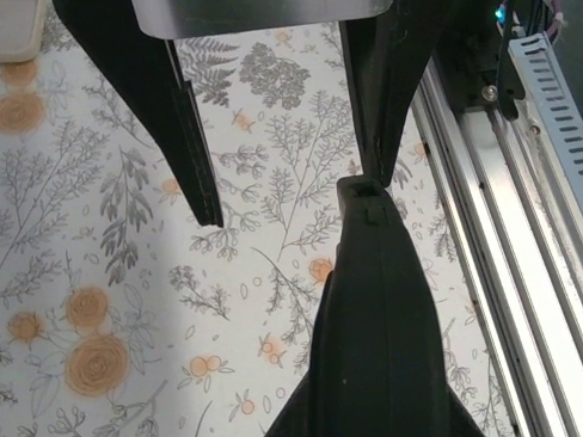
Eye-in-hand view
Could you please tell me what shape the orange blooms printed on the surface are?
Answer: Roughly round
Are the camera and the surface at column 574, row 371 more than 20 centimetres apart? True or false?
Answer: True.
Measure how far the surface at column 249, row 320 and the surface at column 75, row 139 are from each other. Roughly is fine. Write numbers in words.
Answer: Twenty centimetres.
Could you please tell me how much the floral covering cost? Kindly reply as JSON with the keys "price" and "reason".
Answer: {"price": null, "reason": "The photo doesn't show what the covering cost, so I can't tell."}
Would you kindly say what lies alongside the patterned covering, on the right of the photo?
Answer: A silvery metal rail
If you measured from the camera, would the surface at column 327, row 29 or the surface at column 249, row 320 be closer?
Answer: The surface at column 249, row 320.
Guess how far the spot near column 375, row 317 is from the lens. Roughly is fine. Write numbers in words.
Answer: Eight centimetres.
